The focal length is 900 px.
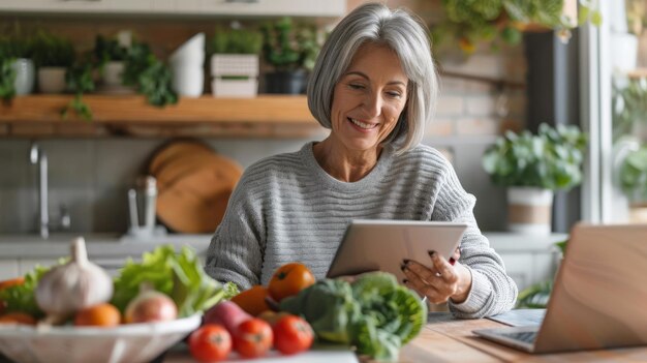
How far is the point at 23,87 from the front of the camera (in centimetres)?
359

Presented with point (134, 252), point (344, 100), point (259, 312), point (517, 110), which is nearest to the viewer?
point (259, 312)

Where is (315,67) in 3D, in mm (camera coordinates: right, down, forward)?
(-18, -271, 2141)

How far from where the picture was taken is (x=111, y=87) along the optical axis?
365 cm

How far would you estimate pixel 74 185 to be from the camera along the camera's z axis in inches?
154

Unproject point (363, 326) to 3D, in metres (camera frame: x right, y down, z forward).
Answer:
(0.06, 0.20, 1.27)

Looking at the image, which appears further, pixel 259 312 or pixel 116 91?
pixel 116 91

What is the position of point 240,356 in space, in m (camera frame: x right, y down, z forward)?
(-0.11, 0.24, 1.22)

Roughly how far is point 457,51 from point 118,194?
1644 mm

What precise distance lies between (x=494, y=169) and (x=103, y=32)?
5.82 feet

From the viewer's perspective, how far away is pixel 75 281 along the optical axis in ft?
3.65

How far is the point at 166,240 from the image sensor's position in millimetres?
3492

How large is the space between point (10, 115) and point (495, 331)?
2.53 meters

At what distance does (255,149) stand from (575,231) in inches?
108

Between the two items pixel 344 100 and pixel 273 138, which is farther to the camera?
pixel 273 138

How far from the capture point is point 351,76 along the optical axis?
6.75 feet

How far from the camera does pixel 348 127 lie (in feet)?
6.88

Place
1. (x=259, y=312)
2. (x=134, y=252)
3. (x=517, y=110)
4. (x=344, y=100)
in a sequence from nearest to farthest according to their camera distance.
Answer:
(x=259, y=312)
(x=344, y=100)
(x=134, y=252)
(x=517, y=110)

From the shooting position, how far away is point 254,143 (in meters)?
3.96

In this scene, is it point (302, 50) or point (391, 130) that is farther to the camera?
point (302, 50)

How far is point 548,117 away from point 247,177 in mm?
2214

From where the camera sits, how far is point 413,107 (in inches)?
84.7

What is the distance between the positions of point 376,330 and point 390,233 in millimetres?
215
